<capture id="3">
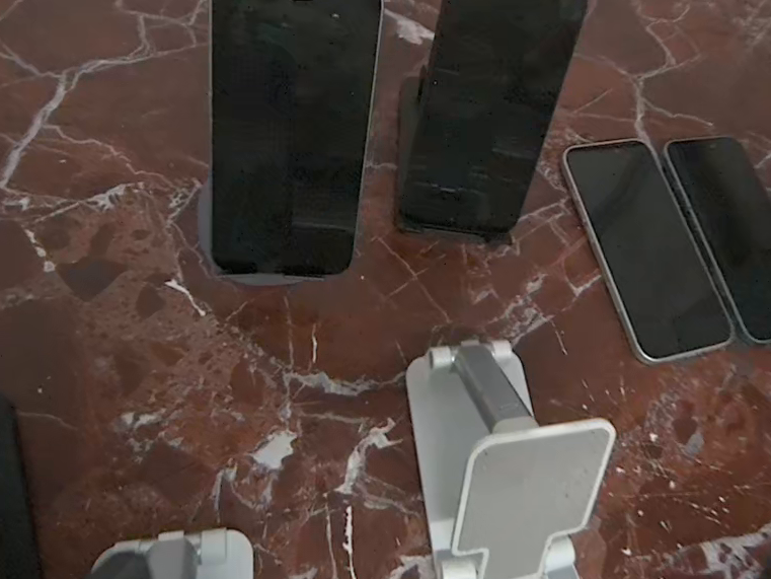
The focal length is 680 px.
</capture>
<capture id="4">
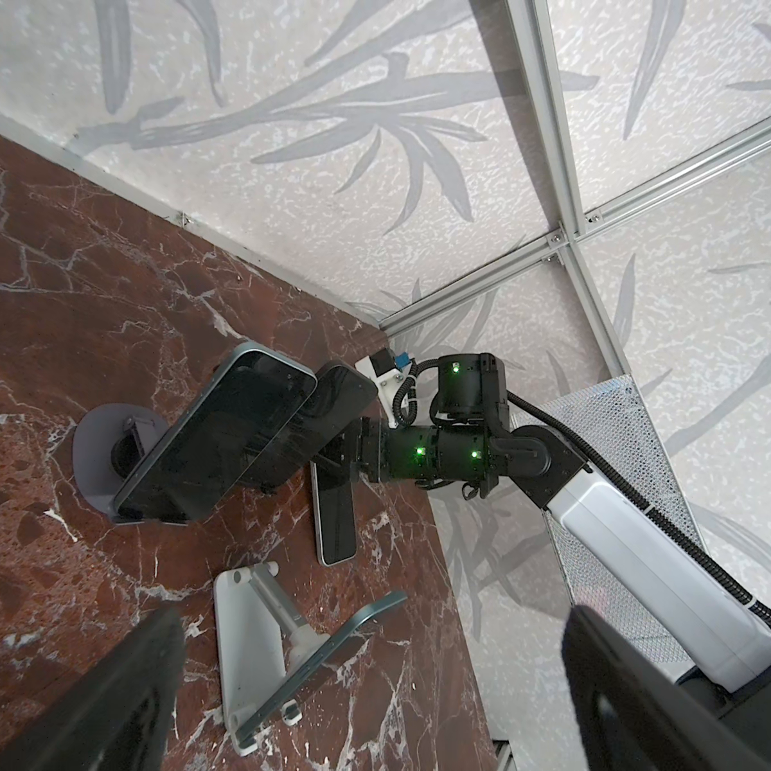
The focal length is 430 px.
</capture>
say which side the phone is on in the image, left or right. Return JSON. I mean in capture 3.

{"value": "right"}

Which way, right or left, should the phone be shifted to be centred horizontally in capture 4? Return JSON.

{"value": "right"}

